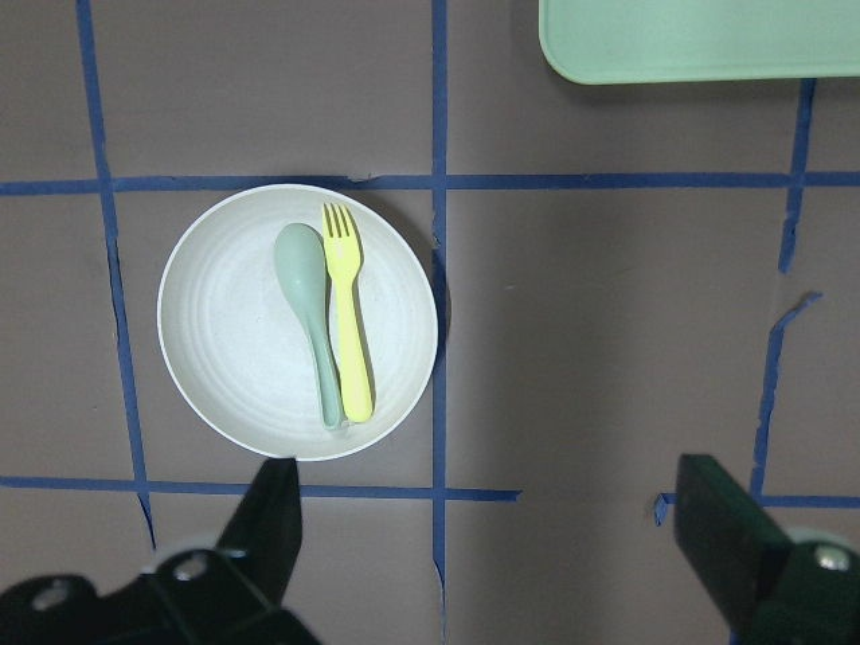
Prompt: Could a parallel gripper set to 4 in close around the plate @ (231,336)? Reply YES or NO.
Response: NO

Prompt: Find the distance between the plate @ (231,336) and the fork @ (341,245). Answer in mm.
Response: approximately 112 mm

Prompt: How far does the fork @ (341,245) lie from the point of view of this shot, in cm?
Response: approximately 43.2 cm

